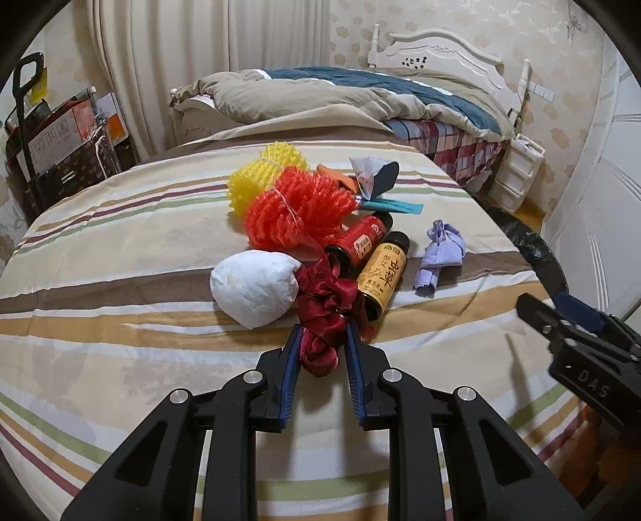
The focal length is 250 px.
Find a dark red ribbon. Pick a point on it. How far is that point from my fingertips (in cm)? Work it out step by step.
Where the fingertips would meet: at (321, 333), depth ≈ 13.1 cm
Dark red ribbon: at (328, 301), depth ≈ 11.7 cm
Ahead = object depth - fingertip depth = 11.7 - 13.1 = -1.4 cm
Right of the fingertips ≈ 0.3 cm
Down from the fingertips ≈ -2.0 cm
Straight-line distance = sqrt(ahead^2 + right^2 + down^2) = sqrt((-1.4)^2 + 0.3^2 + (-2.0)^2) = 2.5 cm
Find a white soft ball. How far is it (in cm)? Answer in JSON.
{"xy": [254, 286], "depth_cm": 12.4}
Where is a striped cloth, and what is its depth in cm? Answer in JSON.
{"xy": [461, 154], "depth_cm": 85.1}
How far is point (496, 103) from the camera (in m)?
1.126
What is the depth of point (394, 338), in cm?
13.9
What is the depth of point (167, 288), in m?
0.153
